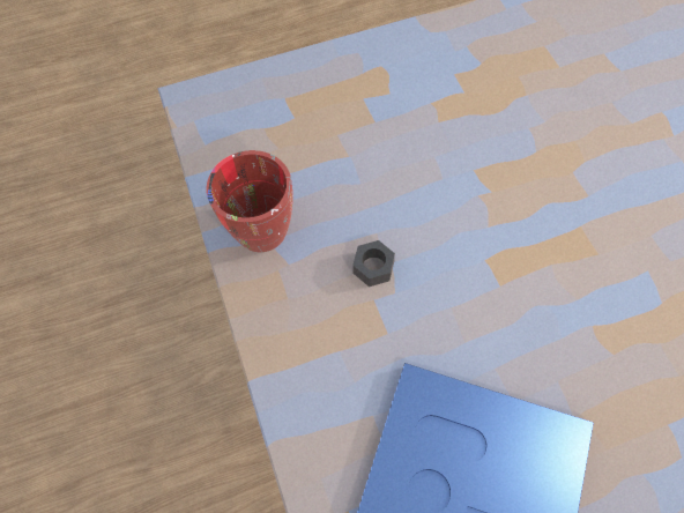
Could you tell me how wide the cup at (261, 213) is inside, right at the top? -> 7.1 centimetres
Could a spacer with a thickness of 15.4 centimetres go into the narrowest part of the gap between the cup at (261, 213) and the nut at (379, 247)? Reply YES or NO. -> NO
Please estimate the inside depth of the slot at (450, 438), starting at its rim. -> 0.4 centimetres
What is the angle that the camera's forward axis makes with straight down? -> 27 degrees
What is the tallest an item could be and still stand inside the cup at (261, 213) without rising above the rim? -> 8.6 centimetres
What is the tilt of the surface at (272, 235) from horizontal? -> 81 degrees
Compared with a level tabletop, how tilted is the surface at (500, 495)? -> 0 degrees
